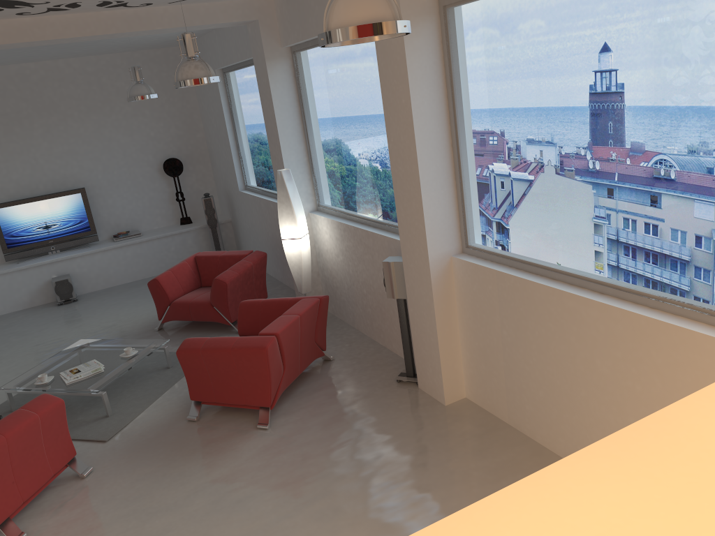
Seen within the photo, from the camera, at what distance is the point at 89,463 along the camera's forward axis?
16.0ft

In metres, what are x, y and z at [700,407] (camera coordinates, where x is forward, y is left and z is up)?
(1.41, -0.78, -0.32)

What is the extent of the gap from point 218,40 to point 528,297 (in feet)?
21.0

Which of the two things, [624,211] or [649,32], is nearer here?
[649,32]

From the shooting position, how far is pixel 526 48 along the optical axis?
3623 millimetres

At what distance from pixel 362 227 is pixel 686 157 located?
11.3ft

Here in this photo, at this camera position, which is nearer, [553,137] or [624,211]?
[624,211]

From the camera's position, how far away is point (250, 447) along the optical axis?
475 cm

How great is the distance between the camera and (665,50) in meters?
2.85

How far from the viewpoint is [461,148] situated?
4.43 metres

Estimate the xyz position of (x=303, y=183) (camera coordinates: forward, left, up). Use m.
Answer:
(7.01, 0.61, 0.95)

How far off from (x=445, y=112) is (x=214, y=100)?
6.02m

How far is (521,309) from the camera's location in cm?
408

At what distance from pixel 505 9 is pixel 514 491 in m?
3.21

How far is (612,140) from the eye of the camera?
3242 mm

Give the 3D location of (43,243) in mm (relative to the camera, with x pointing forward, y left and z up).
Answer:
(9590, 4861, 373)

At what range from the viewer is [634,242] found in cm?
329

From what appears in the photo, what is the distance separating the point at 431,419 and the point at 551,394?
107cm

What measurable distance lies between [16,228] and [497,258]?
26.2 feet

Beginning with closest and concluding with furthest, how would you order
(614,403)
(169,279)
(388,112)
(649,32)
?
(649,32) < (614,403) < (388,112) < (169,279)

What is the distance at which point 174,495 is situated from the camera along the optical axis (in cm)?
431

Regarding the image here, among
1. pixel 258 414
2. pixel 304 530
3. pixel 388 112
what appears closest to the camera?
pixel 304 530
